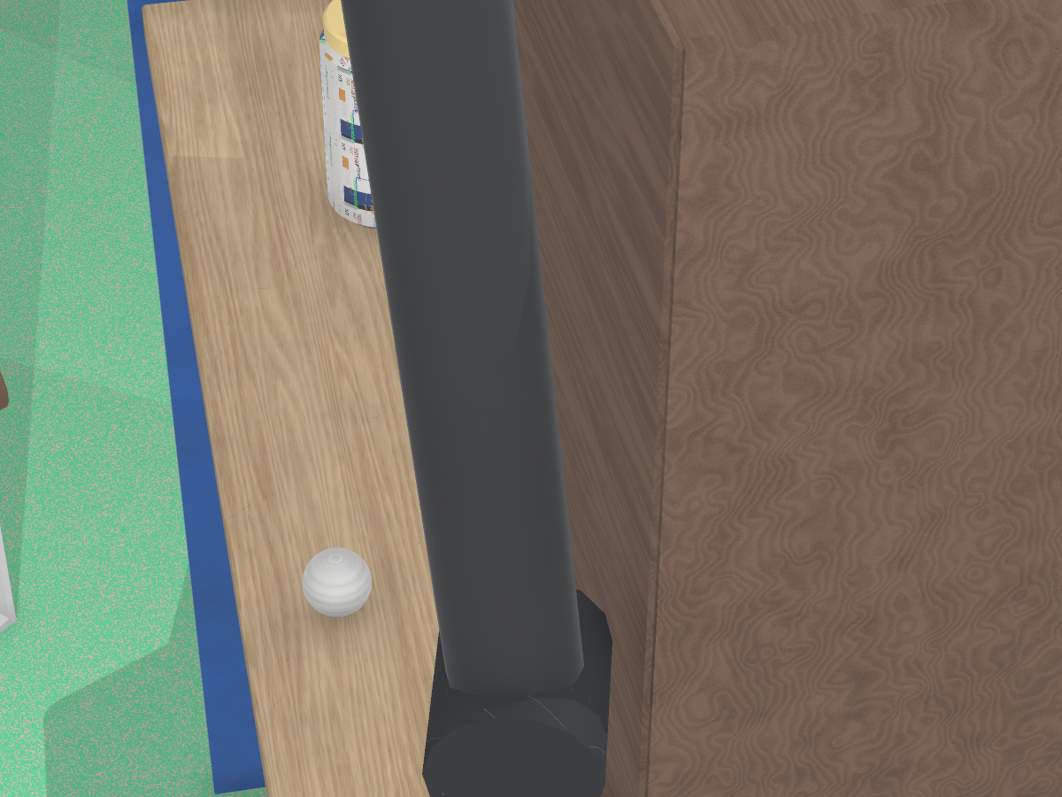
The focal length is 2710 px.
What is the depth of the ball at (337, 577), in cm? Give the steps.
Physical span ≈ 3.9 cm
Endpoints: (337, 547), (337, 616)
Span in the image = 616 - 547 = 69 px
Depth = focal length · physical span / span in the image = 2710 · 3.9 / 69 = 153.2 cm
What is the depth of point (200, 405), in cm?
231.5
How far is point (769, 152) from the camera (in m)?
1.11
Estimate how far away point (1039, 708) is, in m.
1.39
